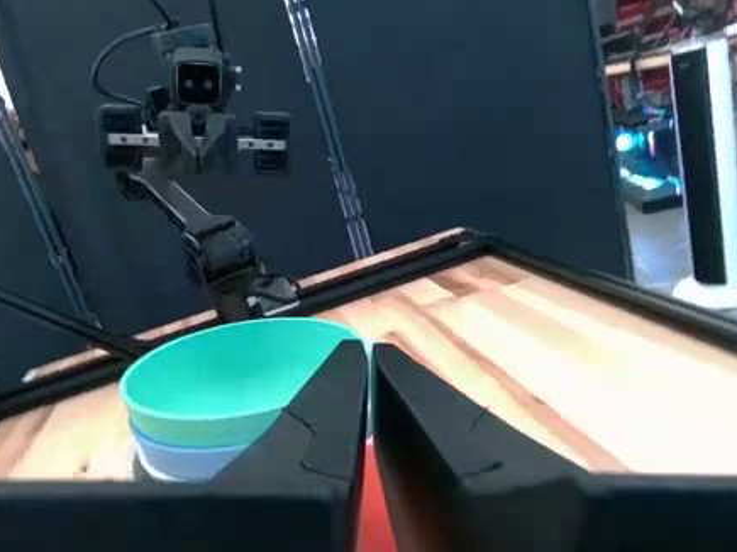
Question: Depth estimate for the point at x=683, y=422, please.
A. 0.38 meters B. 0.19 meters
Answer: A. 0.38 meters

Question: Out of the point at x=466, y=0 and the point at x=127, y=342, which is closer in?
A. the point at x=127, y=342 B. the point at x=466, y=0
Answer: A. the point at x=127, y=342

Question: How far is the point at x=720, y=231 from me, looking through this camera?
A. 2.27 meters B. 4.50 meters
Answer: A. 2.27 meters

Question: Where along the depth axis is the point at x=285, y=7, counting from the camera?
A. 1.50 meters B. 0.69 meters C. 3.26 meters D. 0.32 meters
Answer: A. 1.50 meters

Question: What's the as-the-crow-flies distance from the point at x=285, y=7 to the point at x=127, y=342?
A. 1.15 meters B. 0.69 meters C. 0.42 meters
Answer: A. 1.15 meters

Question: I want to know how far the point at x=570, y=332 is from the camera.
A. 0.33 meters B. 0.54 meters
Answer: B. 0.54 meters

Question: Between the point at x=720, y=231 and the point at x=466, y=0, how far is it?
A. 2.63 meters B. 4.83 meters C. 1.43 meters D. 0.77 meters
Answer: C. 1.43 meters

